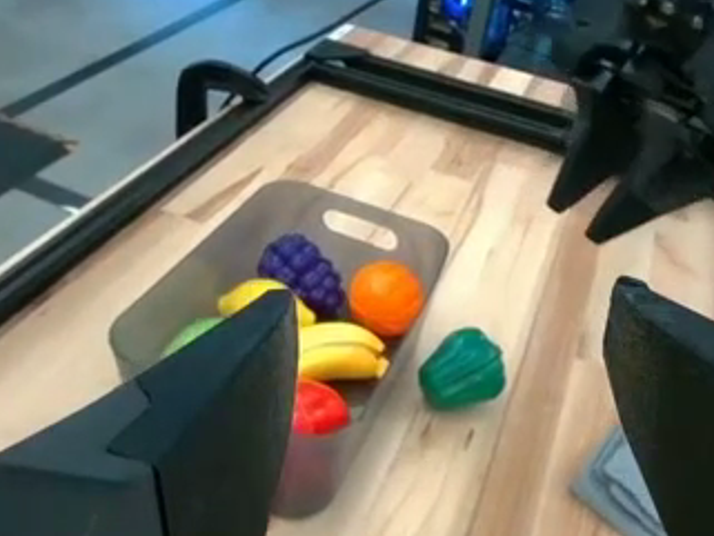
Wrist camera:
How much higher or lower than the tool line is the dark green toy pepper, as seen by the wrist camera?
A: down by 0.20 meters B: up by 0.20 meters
A
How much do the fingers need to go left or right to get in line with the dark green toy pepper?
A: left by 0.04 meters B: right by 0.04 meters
B
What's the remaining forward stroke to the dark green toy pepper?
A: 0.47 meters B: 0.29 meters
B
